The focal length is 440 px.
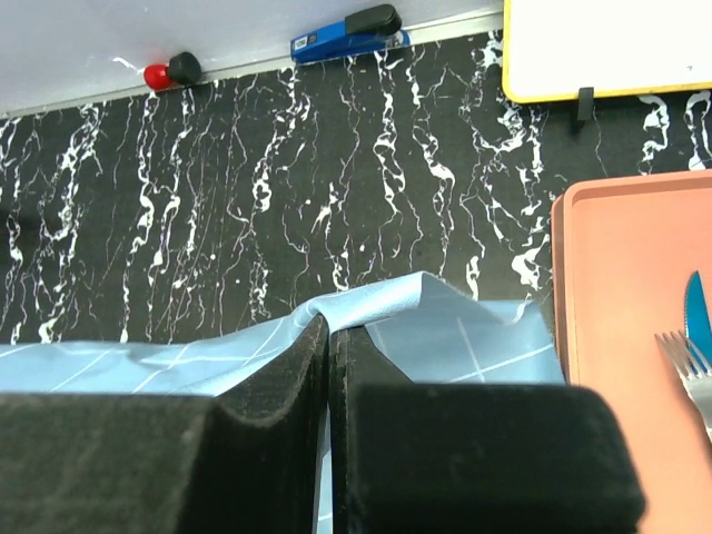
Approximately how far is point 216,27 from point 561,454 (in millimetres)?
652

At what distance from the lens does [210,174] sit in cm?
56.5

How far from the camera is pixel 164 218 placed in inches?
22.37

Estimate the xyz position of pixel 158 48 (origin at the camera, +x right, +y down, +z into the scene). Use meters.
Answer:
(-0.273, -0.306, 0.595)

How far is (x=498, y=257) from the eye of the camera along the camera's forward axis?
1.469ft

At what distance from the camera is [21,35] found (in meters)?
0.574

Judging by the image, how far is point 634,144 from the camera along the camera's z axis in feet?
1.438

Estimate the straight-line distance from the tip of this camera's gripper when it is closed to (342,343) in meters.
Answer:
0.039

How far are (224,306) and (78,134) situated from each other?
0.380 metres

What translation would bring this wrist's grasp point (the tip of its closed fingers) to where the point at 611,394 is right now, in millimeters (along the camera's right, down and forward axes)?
(233, 92, 234)

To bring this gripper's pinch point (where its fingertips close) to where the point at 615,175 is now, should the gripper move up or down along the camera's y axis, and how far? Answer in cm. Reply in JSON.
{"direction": "up", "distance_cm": 11.3}

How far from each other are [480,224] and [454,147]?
0.312 ft

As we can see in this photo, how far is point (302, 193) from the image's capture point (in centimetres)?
52.4

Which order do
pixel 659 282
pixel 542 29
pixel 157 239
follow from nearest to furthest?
pixel 659 282
pixel 542 29
pixel 157 239

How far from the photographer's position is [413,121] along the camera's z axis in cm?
50.9

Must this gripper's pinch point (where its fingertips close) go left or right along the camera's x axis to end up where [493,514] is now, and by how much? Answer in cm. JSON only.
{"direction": "right", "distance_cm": 1.7}

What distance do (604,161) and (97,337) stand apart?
0.624 meters

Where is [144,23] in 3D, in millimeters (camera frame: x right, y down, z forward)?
(-273, -317, 555)

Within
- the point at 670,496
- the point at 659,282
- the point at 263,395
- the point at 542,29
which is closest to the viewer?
the point at 263,395

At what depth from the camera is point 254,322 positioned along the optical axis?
0.500 metres

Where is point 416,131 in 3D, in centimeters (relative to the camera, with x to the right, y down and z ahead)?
(6.9, -16.1, 50.4)

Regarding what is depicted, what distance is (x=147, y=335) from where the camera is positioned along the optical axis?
1.749ft

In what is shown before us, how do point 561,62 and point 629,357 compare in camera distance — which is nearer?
point 629,357

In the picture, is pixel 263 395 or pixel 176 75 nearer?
pixel 263 395

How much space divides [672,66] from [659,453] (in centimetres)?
35.0

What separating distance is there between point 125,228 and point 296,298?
27.2 cm

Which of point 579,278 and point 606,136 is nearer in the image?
point 579,278
